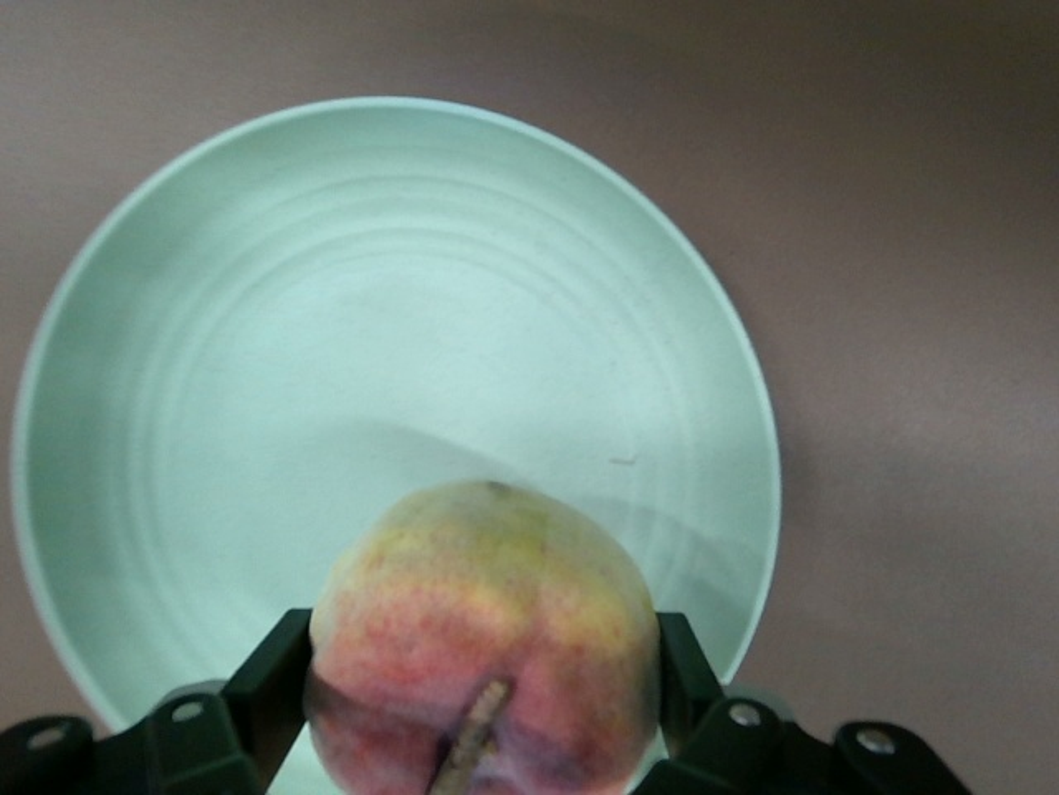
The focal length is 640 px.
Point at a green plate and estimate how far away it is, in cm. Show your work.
Pixel: (373, 298)
Opposite edges: (15, 431), (757, 370)
Size in the image = sqrt((757 - 15)^2 + (431 - 370)^2) = 745 px
Actual size ≈ 22.4 cm
Depth = focal length * actual size / size in the image = 640 * 22.4 / 745 = 19.2 cm
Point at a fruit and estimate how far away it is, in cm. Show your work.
Pixel: (487, 600)
Opposite edges: (311, 638), (657, 638)
Size in the image = 657 - 311 = 346 px
Actual size ≈ 7.4 cm
Depth = focal length * actual size / size in the image = 640 * 7.4 / 346 = 13.7 cm
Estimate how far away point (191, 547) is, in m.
0.214
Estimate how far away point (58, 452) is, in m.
0.201
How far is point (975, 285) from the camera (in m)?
0.194
